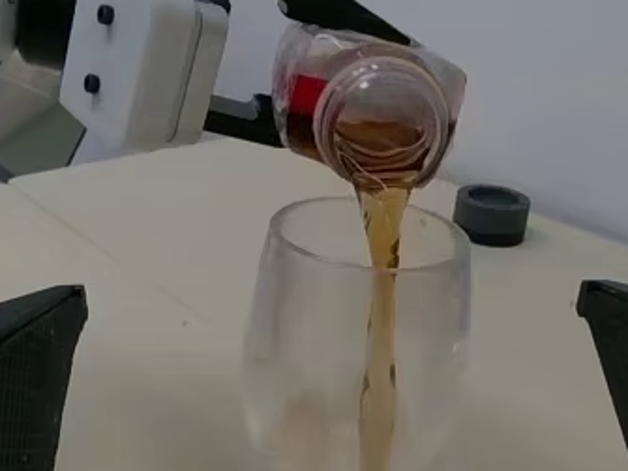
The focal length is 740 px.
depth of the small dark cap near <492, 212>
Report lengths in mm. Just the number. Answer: 668
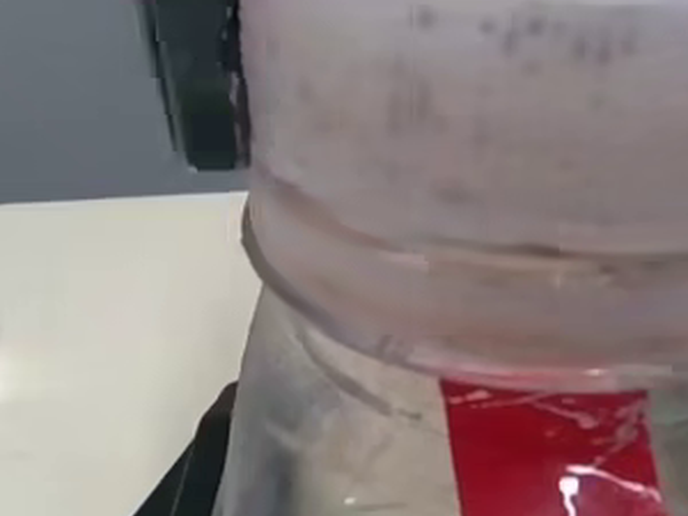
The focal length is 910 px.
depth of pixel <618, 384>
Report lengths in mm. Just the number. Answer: 58
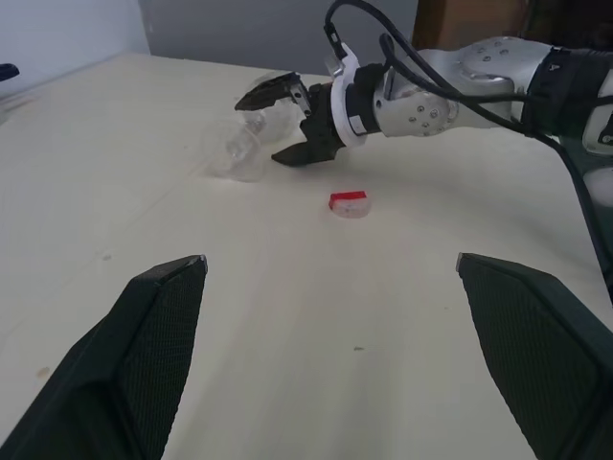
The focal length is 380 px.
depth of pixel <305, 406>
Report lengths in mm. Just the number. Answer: 209
